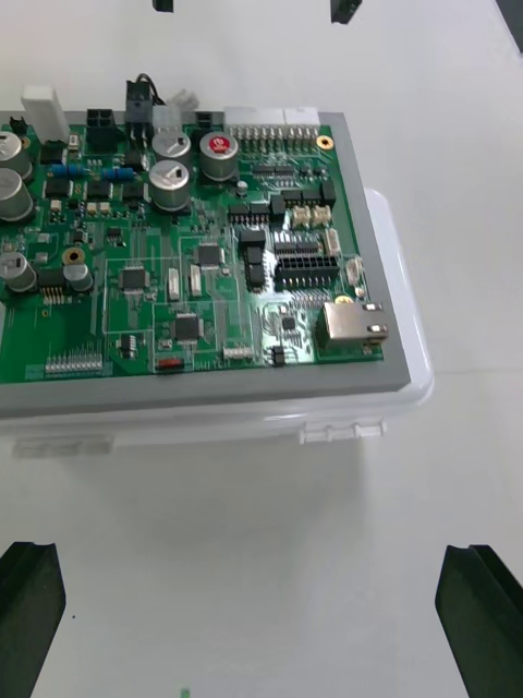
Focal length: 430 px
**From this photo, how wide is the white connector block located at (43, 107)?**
In reality, the white connector block located at (43, 107) is 17 mm wide.

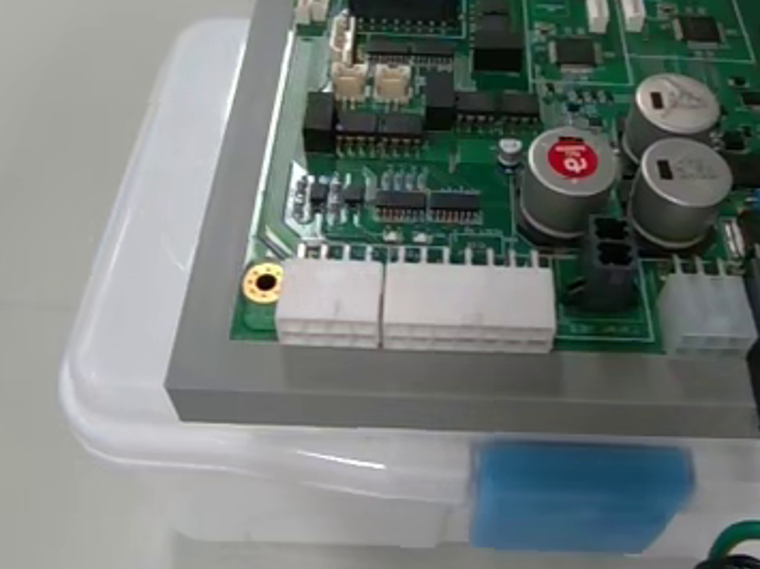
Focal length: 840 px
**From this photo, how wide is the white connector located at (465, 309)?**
In reality, the white connector located at (465, 309) is 16 mm wide.

